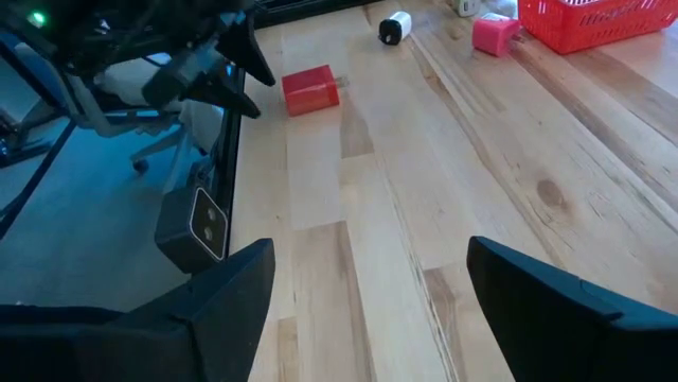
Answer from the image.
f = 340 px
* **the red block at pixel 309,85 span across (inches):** 2.2
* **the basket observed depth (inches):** 13.6
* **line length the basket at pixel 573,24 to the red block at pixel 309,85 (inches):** 10.9
